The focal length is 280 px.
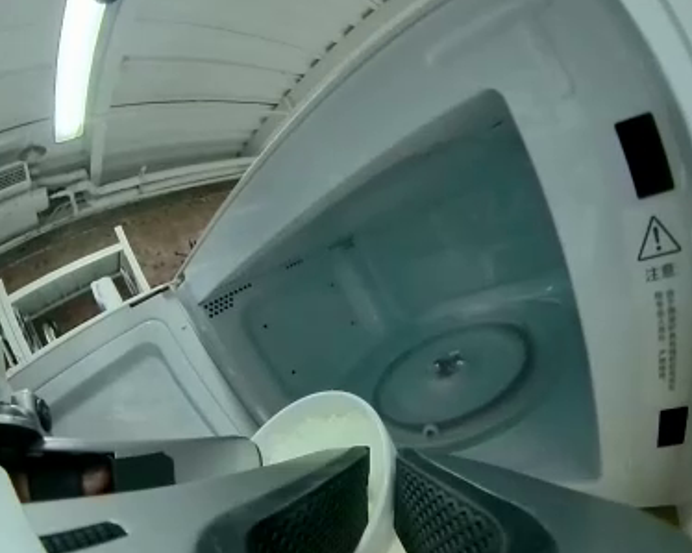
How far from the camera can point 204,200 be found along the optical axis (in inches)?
125.78

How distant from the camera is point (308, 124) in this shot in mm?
100

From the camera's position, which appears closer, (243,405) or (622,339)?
(622,339)

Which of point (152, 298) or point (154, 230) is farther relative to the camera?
point (154, 230)

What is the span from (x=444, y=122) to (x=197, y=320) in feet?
0.892

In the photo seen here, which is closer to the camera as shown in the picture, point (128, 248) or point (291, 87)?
point (128, 248)

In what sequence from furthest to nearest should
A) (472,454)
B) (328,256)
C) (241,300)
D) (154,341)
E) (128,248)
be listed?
(128,248), (328,256), (241,300), (154,341), (472,454)

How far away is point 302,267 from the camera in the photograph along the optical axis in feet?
1.218

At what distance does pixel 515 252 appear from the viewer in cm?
31.0

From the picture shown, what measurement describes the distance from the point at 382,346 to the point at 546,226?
0.885 ft

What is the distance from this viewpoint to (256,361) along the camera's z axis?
0.969 feet

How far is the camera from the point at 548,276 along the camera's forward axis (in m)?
0.289

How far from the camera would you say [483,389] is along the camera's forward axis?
19.9cm

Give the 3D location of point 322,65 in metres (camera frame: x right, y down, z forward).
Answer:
(-0.283, -2.154, 2.603)

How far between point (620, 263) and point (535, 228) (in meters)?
0.278

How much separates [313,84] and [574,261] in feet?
11.118

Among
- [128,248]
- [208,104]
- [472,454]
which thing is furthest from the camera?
[208,104]

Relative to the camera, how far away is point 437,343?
1.055 ft

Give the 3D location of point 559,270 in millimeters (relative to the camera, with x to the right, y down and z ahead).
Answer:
(252, -14, 278)

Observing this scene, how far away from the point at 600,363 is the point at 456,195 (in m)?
0.299

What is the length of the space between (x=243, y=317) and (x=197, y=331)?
2.06 inches

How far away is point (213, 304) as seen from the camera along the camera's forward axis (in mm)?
279

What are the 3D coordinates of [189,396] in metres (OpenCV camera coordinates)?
(-0.156, 0.112, 0.246)
